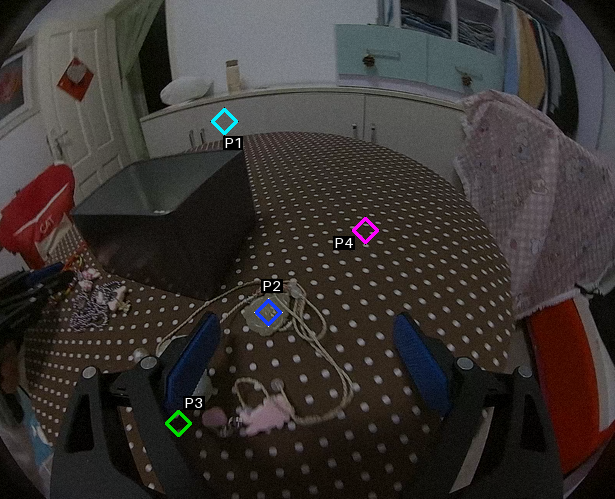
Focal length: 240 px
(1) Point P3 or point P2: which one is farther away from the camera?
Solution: point P2
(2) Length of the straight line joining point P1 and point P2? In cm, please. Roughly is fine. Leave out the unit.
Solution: 101
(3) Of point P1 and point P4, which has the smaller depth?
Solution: point P4
